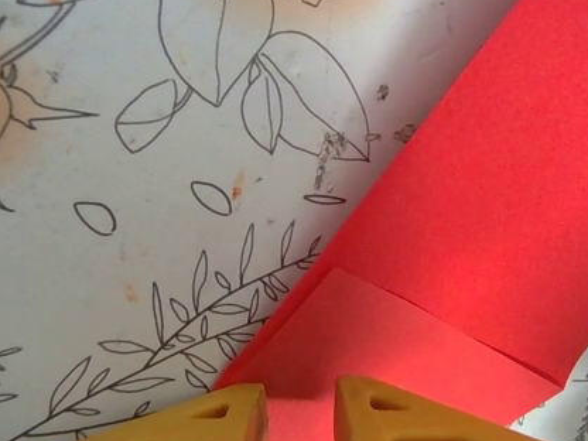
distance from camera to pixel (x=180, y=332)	82 mm.
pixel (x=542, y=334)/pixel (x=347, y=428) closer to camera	Pixel (x=347, y=428).
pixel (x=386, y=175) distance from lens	90 mm.
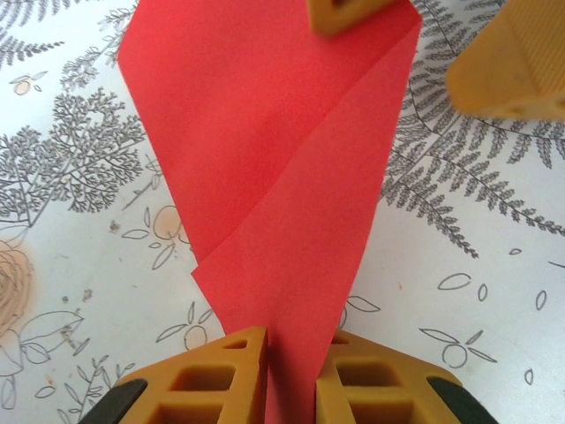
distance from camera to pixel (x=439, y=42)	125 mm.
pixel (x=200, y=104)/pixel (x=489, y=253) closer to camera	Pixel (x=489, y=253).
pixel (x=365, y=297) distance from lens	108 mm.
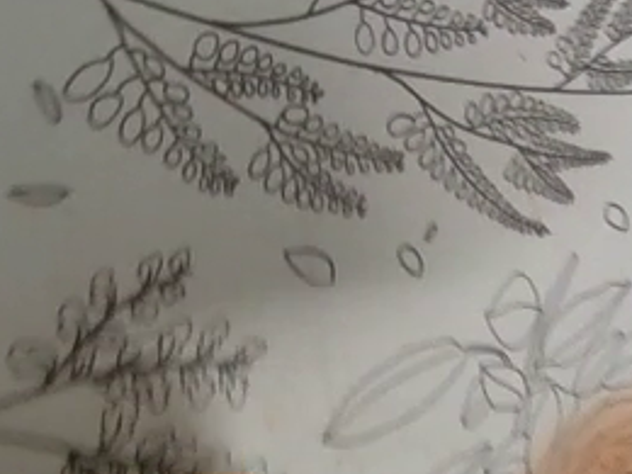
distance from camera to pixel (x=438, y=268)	112 mm.
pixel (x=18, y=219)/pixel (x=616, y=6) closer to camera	Pixel (x=18, y=219).
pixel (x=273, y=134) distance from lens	97 mm.
